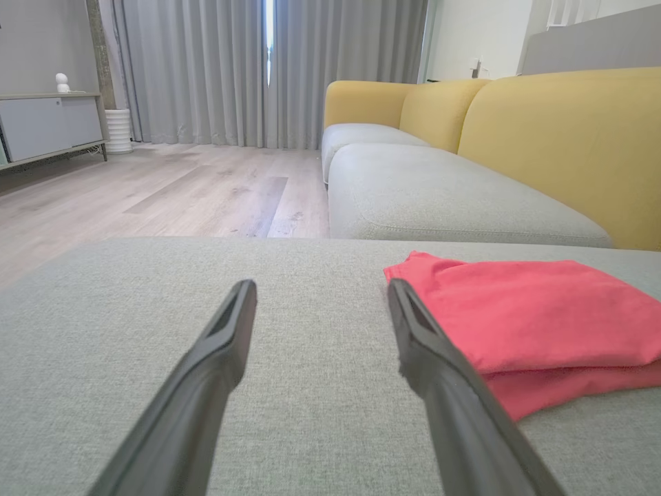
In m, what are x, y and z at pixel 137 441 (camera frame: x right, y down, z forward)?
(-0.033, 0.033, 0.054)

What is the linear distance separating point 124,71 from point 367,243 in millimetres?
3871

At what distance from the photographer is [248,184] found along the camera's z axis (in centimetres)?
213.5

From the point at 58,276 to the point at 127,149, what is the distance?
3053 mm

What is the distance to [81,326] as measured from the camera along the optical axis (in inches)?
10.36

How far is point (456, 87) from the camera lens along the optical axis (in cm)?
174.0

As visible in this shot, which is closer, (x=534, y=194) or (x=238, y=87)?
(x=534, y=194)

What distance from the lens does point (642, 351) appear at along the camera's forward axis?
226 millimetres

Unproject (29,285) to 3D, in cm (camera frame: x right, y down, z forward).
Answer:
(-31.4, 3.9, 33.1)

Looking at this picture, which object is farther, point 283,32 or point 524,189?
point 283,32

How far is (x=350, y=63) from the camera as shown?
3.319m

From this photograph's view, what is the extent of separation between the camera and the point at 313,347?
0.251 meters

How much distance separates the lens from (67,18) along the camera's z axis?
248.1 centimetres

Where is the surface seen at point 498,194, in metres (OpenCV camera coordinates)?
(0.391, -0.124, 0.793)

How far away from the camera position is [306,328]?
27.1cm

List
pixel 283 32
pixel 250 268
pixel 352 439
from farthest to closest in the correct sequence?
pixel 283 32, pixel 250 268, pixel 352 439

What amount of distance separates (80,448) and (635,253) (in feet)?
2.243

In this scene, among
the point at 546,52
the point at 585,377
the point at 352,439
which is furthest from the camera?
the point at 546,52

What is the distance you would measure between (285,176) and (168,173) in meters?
0.818

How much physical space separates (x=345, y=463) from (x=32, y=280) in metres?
0.379

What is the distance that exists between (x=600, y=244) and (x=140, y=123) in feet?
12.900

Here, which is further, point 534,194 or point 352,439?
point 534,194

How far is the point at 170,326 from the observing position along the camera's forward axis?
0.867 ft
